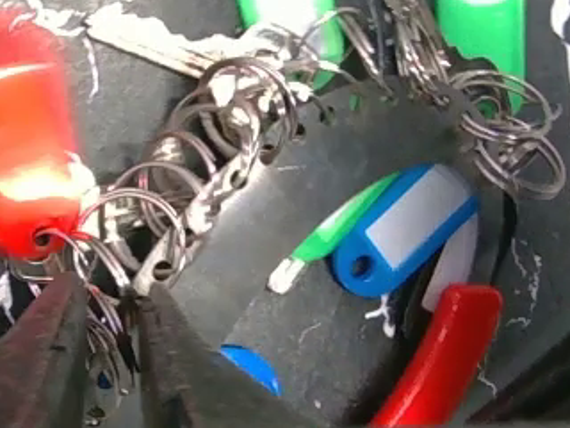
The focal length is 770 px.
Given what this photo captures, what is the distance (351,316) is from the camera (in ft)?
0.642

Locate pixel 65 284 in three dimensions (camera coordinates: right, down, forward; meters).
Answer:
(-0.039, 0.013, 0.134)

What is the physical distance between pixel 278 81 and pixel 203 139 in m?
0.021

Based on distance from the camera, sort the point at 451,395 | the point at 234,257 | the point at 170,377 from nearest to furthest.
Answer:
the point at 170,377
the point at 234,257
the point at 451,395

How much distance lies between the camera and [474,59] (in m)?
0.203

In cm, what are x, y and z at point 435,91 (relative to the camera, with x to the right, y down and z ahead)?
(3.4, -2.9, 19.4)

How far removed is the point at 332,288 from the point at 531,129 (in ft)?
0.214

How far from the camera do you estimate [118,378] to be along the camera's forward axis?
6.11 inches

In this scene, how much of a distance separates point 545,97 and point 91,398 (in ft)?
0.470

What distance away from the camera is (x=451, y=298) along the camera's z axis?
0.654ft

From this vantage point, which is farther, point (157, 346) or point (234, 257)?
point (234, 257)

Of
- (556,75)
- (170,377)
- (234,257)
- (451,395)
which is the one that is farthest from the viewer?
(556,75)

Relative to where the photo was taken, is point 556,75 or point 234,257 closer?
point 234,257

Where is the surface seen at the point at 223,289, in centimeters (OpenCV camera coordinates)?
(-1.4, 1.7, 17.0)

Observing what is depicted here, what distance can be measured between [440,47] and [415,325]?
6.9 centimetres

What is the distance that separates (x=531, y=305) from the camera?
8.89 inches

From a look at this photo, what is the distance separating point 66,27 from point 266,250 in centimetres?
6.5

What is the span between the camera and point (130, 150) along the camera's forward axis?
16.3cm

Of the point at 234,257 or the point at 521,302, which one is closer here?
the point at 234,257

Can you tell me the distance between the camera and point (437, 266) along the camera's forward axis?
0.668 feet

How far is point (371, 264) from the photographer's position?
7.58 inches

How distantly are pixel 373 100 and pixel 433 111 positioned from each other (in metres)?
0.017

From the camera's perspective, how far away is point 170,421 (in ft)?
0.266
